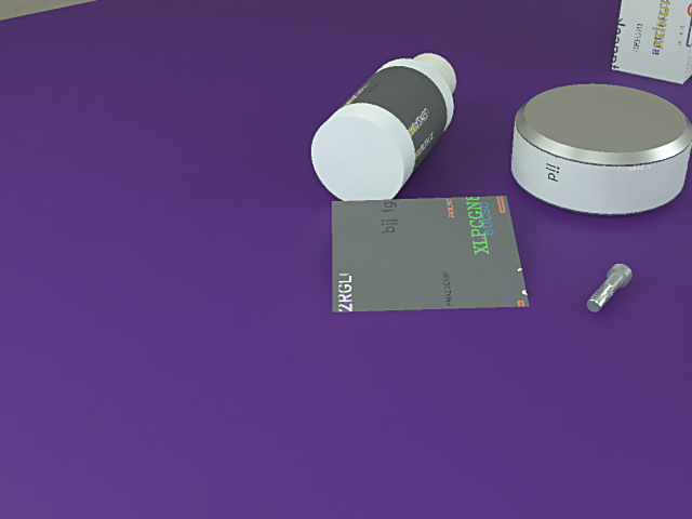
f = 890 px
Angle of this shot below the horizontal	35 deg
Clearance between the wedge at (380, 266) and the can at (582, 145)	2.1 cm
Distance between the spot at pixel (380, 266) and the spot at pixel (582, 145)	11.2 cm
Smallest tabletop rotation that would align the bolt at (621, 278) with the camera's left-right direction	52 deg
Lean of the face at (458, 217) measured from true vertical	79 deg
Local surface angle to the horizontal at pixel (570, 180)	90 deg
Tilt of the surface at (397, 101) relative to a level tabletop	25 deg
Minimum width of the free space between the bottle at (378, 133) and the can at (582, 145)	3.6 cm
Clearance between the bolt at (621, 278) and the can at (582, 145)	4.5 cm
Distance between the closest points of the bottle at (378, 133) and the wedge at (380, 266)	0.8 cm
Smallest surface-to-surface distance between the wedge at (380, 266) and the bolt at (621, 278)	2.3 cm
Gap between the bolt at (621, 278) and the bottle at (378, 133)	10.4 cm
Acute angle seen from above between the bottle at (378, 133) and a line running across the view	66 deg
